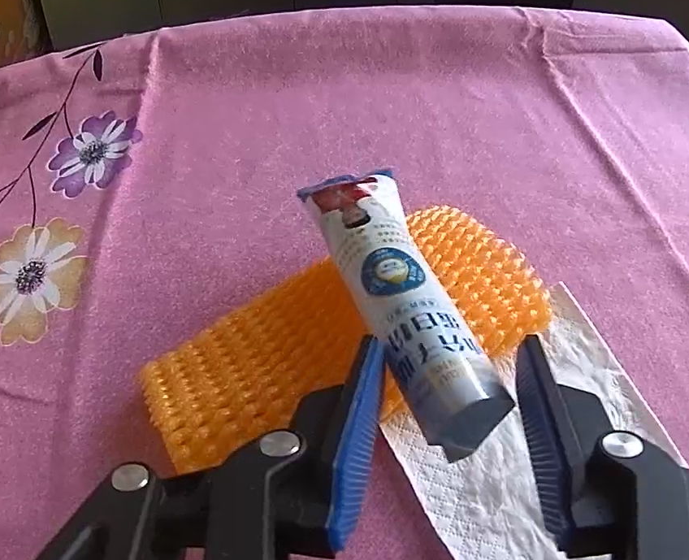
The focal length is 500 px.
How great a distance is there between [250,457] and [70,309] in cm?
16.4

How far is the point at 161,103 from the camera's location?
28.1 cm

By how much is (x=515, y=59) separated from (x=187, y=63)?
0.218 metres

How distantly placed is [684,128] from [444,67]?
0.548 feet

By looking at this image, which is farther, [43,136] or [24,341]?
[43,136]

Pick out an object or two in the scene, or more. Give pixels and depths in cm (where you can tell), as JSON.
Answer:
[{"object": "paper towel", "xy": [535, 509]}, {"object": "tube", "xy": [400, 301], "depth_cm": 12.2}, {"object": "worktop", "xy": [616, 151], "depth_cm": 24.9}]

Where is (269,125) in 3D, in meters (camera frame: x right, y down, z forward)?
(-0.044, -0.084, 0.268)

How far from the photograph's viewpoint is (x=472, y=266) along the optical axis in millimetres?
171

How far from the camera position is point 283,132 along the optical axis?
0.865 ft

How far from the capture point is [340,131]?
0.264 m

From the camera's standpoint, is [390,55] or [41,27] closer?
[390,55]

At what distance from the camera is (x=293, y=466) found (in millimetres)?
78

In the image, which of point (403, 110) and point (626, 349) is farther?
point (403, 110)

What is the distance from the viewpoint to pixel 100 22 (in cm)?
135.5

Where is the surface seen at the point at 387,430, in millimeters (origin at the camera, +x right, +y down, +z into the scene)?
(13, 51, 163)

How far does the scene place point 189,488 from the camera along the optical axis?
7.8cm

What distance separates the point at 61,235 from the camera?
8.96 inches

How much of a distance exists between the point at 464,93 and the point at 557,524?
0.882 feet
